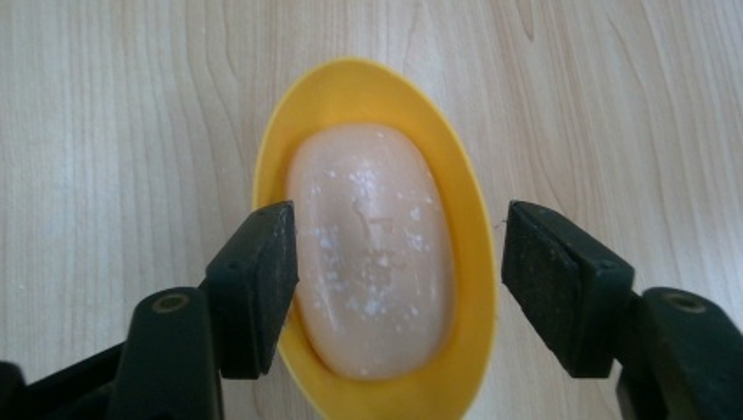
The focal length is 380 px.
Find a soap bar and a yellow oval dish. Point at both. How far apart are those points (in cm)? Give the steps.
Soap bar: at (375, 287), depth: about 11.0 cm
Yellow oval dish: at (351, 91), depth: about 13.8 cm
Gap across the image: about 6.6 cm
Depth gap = 13.8 - 11.0 = 2.8 cm
Distance = sqrt(gap across the image^2 + depth gap^2) = sqrt(6.6^2 + 2.8^2) = 7.2 cm
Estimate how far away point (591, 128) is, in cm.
19.6
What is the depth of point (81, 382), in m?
0.061
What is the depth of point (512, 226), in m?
0.091
